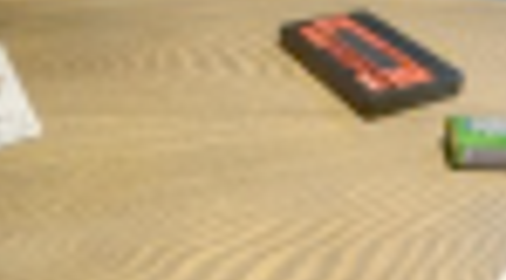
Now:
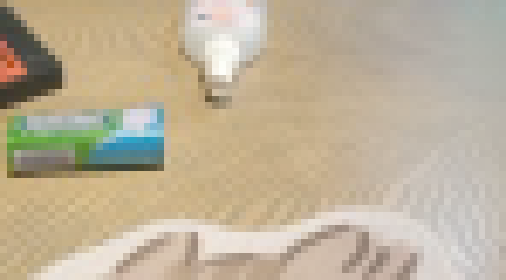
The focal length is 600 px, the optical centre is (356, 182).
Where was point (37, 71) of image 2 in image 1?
[440, 78]
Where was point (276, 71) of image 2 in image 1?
out of view
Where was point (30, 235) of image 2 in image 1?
[497, 223]
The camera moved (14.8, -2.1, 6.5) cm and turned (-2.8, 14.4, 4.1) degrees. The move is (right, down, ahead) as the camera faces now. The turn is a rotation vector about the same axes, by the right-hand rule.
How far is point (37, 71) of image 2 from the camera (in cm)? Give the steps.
In image 1: (440, 78)
Lens distortion: too large to triangulate
Depth by eye ≈ 32.5 cm
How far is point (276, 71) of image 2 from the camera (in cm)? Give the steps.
In image 1: out of view, so can't triangulate
Depth by eye ≈ 40.3 cm
